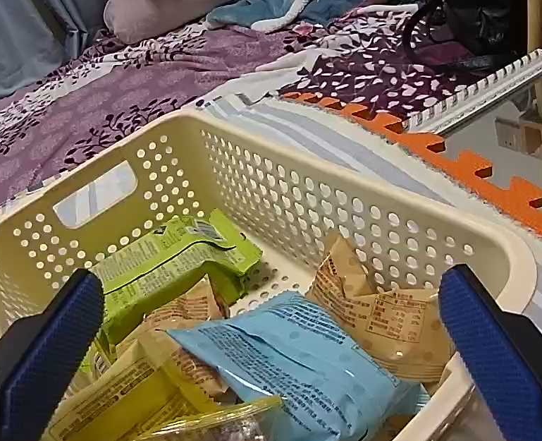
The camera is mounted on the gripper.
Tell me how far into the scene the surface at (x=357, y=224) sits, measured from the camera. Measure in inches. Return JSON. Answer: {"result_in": 8.5}
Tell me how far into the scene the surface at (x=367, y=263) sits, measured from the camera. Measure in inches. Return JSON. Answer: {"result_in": 8.8}
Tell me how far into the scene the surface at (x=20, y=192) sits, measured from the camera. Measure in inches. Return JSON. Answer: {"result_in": 29.4}
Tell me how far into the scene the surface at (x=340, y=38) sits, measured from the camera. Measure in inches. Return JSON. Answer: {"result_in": 34.0}
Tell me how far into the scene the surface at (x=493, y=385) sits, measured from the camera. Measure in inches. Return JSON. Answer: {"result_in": 3.2}
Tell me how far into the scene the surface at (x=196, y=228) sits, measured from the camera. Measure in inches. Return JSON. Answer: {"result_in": 12.7}
